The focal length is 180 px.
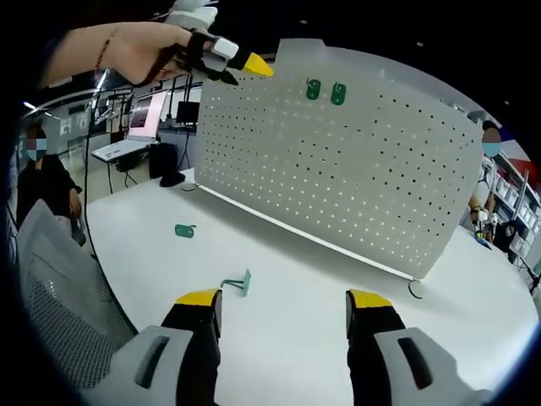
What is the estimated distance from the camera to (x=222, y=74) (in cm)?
19.5

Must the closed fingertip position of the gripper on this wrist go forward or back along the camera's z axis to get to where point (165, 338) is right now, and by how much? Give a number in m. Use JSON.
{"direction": "back", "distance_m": 0.079}

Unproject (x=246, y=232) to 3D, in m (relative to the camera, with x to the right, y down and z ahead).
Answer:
(-0.076, 0.054, 0.387)

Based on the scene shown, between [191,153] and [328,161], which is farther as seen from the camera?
[191,153]

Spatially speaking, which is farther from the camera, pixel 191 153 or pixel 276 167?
pixel 191 153

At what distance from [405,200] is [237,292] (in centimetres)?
33.4

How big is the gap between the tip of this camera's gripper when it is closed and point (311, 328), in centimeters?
14.3

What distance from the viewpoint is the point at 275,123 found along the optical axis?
35.1 centimetres

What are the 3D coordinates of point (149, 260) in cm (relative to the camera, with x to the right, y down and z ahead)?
(-23.6, 9.3, 24.6)

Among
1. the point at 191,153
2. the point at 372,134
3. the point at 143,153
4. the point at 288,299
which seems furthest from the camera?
the point at 143,153

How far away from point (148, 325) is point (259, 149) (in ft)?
1.31

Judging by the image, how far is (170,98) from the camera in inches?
155.04

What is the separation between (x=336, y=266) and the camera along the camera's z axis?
334 millimetres

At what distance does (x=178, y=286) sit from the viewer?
0.733 ft

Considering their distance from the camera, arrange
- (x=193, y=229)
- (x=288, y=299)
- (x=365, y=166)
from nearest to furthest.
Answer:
(x=288, y=299) < (x=365, y=166) < (x=193, y=229)

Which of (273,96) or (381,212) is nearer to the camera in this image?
(381,212)

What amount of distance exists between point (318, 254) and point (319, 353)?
8.42 inches

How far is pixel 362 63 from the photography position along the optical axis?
225 mm

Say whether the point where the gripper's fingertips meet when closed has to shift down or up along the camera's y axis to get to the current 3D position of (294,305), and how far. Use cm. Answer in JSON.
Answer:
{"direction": "down", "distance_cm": 9.3}

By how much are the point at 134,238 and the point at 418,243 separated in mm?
588

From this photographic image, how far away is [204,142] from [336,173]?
0.39 m

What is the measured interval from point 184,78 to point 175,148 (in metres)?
3.55

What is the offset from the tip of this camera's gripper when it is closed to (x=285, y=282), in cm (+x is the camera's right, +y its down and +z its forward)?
(-0.4, 7.0, 15.2)

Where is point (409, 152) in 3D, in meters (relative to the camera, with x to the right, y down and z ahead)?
(0.228, -0.098, 0.248)

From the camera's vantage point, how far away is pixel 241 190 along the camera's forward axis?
1.503 feet

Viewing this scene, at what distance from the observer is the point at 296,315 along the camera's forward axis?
22.5 centimetres

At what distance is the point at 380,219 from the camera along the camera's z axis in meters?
0.32
